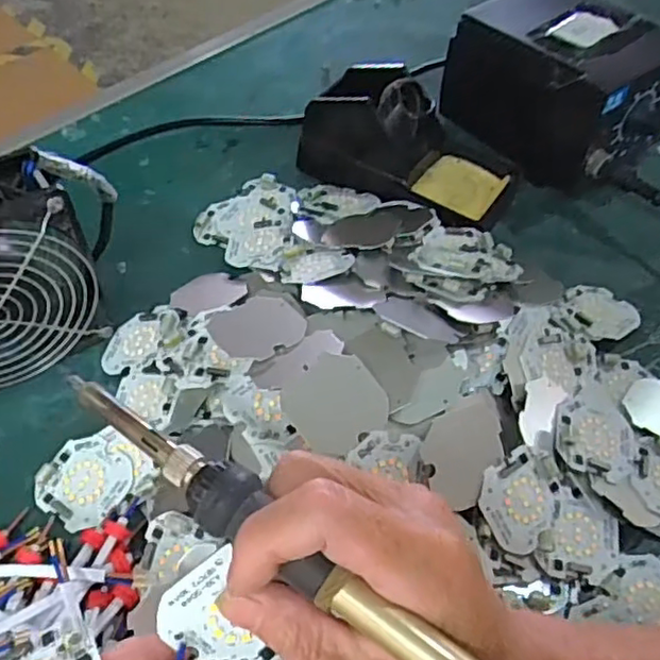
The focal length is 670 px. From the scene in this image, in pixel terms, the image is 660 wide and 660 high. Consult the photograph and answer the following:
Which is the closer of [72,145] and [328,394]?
[328,394]

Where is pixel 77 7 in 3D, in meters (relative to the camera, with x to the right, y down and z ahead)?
(-0.733, -0.931, 1.980)

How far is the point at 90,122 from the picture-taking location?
54.4 centimetres

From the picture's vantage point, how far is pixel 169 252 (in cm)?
46.7

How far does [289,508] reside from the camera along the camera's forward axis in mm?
184

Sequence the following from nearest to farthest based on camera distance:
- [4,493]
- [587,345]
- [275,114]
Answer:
[4,493], [587,345], [275,114]

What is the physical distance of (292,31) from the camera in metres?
0.637

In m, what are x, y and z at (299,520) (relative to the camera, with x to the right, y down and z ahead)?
(-0.008, 0.052, 0.181)

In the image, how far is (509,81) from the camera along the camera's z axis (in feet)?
1.651

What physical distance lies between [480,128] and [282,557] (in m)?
0.437

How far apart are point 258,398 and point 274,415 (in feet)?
0.044

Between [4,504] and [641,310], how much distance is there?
0.403 meters

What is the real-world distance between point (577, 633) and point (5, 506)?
28.3 cm

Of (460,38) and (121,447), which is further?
(460,38)

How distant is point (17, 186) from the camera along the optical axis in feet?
1.129

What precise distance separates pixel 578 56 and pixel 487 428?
0.280 meters

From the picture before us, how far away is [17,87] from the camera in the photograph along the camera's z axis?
1756 millimetres

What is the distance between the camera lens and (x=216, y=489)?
202 mm

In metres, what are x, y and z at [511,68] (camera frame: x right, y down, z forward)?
(0.132, -0.189, 0.498)

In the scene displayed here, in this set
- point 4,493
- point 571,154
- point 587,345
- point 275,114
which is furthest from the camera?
point 275,114

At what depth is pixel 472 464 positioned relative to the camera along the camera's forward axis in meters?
0.334

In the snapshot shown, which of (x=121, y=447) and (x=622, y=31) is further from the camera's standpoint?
(x=622, y=31)

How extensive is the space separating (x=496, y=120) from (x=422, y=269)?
194 mm
